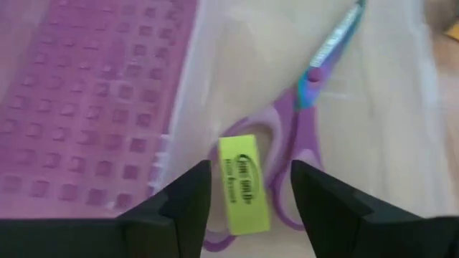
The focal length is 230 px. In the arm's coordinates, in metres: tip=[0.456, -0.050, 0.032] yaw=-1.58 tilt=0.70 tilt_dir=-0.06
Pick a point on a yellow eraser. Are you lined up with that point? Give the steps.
Yellow eraser: pixel (247, 210)
Where the gripper would land, going straight down: (250, 175)
Offset right in the image ≈ -0.002 m
Offset up in the image ≈ -0.017 m
Image right, in the arm's axes = (cos(yaw), sin(yaw)) = (cos(-1.58), sin(-1.58)) = (-0.009, -1.000)
Image up, in the arm's axes = (-sin(yaw), cos(yaw)) = (1.000, -0.009)
Move = offset right · image right + offset up · image up = -0.002 · (-0.009, -1.000) + (-0.017) · (1.000, -0.009) = (-0.017, 0.002) m
New position = tip + move = (0.456, -0.050) + (-0.017, 0.002) = (0.439, -0.048) m
Distance to move = √((-0.017)² + 0.002²) = 0.017 m
Lined up (within 0.02 m)? 0.017 < 0.02, so yes
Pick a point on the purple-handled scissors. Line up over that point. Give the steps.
Purple-handled scissors: pixel (287, 117)
Where the gripper would land, going straight down: (250, 175)
Offset right in the image ≈ 0.025 m
Offset up in the image ≈ 0.036 m
Image right, in the arm's axes = (cos(yaw), sin(yaw)) = (cos(-1.58), sin(-1.58)) = (-0.009, -1.000)
Image up, in the arm's axes = (-sin(yaw), cos(yaw)) = (1.000, -0.009)
Move = offset right · image right + offset up · image up = 0.025 · (-0.009, -1.000) + 0.036 · (1.000, -0.009) = (0.036, -0.025) m
New position = tip + move = (0.456, -0.050) + (0.036, -0.025) = (0.492, -0.075) m
Distance to move = √(0.036² + (-0.025)²) = 0.044 m
Already lined up (within 0.02 m)? 0.044 ≥ 0.02, so no
